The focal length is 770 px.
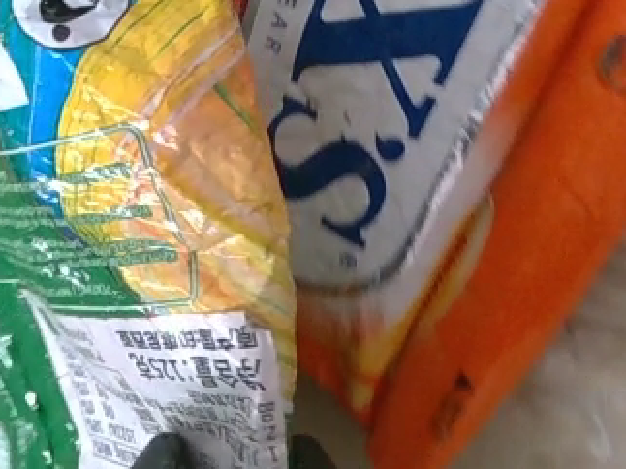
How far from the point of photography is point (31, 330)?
4.47 inches

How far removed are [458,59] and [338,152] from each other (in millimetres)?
20

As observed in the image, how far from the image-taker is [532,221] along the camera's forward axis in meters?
0.10

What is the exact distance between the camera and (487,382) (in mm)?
106

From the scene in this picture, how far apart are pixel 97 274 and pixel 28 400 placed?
0.05 metres

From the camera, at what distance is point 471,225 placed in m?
0.10

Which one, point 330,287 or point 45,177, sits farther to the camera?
point 330,287

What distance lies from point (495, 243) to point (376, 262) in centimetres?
1.6

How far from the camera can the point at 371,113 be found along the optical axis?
10.0 centimetres

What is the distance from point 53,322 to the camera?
0.10m

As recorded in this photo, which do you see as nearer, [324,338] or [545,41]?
[545,41]

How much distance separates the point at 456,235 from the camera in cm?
10.3

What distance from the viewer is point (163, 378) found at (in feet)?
0.29

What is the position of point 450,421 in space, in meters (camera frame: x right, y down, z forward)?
(0.019, 0.026, 0.109)

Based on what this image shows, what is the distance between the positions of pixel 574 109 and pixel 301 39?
0.114 feet

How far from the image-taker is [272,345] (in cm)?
8.1

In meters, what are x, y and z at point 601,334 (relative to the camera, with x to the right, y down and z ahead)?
(0.039, 0.014, 0.109)

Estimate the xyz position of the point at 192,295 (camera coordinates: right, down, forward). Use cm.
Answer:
(-1.3, 0.7, 8.3)

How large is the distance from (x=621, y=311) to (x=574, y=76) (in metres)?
0.03

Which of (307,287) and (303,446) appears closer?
(303,446)
